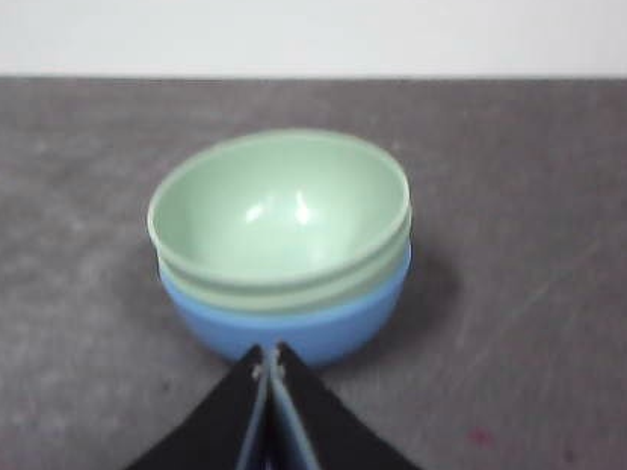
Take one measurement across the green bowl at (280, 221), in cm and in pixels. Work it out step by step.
Actual size ≈ 13.1 cm
Edges: (148, 221), (410, 221)
Size in the image = 410 − 148 = 262 px
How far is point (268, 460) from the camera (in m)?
0.124
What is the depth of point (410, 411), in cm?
33.0
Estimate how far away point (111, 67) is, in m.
0.826
